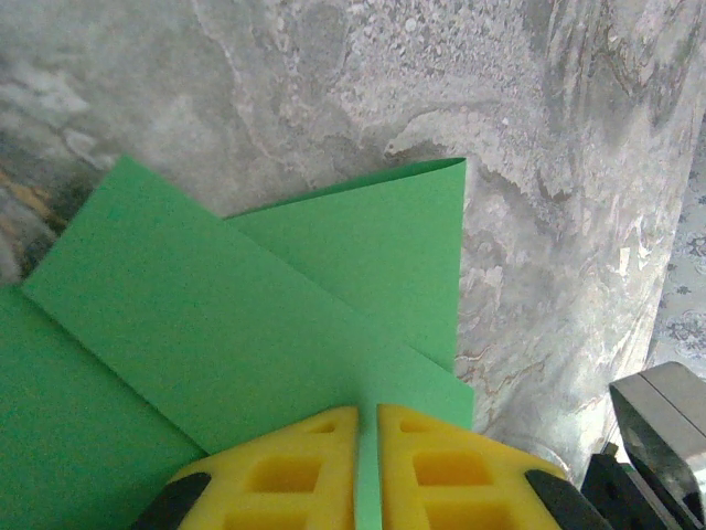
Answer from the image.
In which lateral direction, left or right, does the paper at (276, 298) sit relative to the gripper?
left
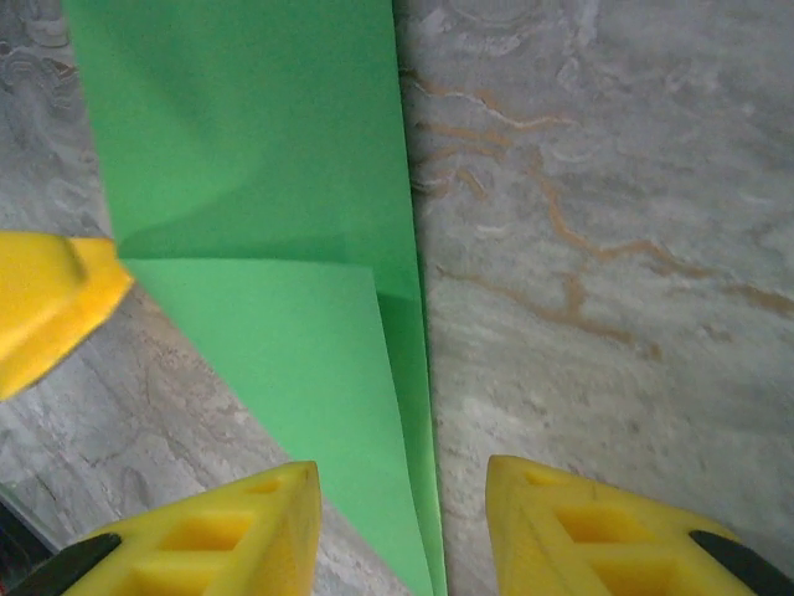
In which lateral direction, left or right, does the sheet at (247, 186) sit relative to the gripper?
left
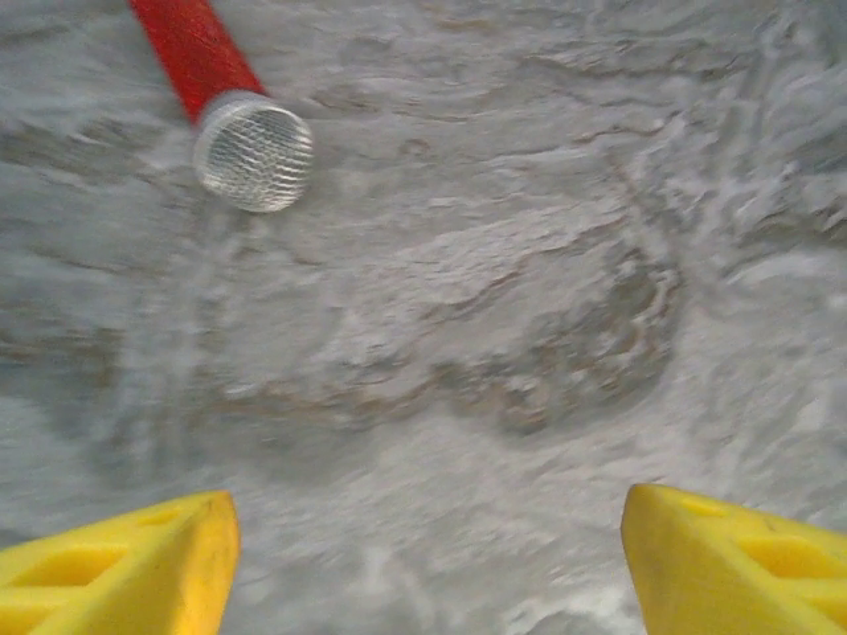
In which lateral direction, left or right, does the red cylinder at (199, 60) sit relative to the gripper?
left
